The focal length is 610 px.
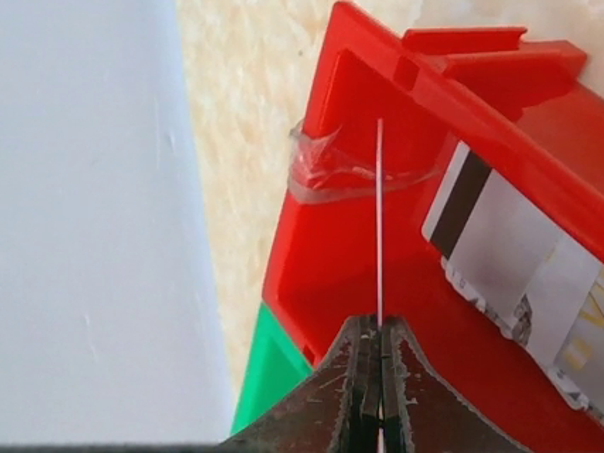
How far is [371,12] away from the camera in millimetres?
269

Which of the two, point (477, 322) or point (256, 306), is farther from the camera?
point (256, 306)

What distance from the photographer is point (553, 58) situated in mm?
170

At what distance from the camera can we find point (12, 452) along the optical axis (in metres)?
0.037

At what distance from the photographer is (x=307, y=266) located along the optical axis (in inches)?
8.90

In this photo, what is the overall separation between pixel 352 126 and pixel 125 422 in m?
0.385

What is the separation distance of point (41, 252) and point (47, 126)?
0.275ft

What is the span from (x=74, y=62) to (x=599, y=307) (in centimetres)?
36.8

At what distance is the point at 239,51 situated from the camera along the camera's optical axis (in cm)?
37.4

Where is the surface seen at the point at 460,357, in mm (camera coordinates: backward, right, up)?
(-224, 60, -50)

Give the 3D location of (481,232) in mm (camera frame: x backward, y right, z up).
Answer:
(-225, 68, -2)

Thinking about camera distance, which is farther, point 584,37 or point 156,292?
point 156,292

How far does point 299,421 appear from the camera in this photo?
0.274 feet

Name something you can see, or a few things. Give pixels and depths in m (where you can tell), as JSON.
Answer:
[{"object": "thin pale card", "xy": [379, 213]}, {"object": "red plastic bin", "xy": [323, 255], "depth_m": 0.225}]

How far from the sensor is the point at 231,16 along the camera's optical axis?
0.373 meters

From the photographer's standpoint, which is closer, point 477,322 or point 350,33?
point 350,33

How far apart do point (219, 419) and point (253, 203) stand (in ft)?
0.755

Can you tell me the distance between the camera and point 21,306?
0.437 m
